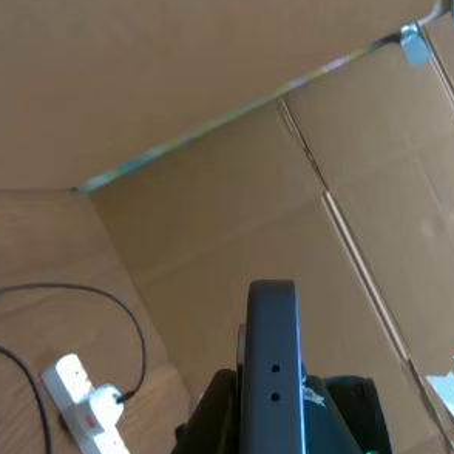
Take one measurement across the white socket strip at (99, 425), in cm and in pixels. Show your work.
Physical span: about 6.4 cm
Opposite edges: (74, 439), (121, 413)
Span in the image = sqrt((121 - 74)^2 + (439 - 413)^2) = 54 px
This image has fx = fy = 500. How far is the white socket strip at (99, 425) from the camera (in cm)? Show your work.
Distance from the camera = focal length * physical span / span in the image = 500 * 6.4 / 54 = 59.3 cm
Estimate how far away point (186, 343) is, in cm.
103.4
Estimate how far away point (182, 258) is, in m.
1.024
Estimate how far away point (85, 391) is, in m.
0.660
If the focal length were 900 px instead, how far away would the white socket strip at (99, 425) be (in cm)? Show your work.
Distance from the camera = focal length * physical span / span in the image = 900 * 6.4 / 54 = 106.7 cm
